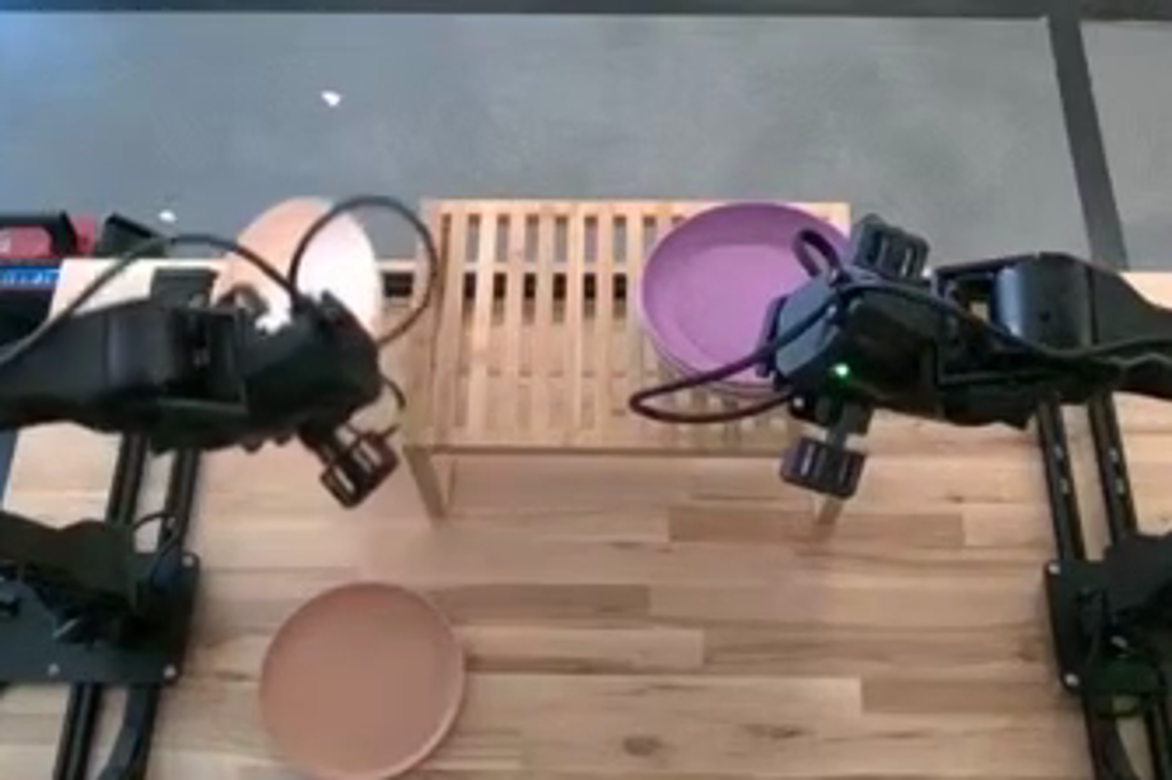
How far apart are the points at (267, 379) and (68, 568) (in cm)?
31.3
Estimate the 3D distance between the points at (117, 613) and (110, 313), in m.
0.347
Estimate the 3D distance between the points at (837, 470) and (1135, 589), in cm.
32.2
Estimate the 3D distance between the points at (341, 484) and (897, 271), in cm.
42.0
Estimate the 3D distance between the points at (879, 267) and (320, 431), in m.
0.415
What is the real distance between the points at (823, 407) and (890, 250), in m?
0.111
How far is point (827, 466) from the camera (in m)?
0.739
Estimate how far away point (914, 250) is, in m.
0.736
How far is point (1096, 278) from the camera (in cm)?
59.3
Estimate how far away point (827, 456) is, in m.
0.737
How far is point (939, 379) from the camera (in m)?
0.598
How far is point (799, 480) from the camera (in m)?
0.734
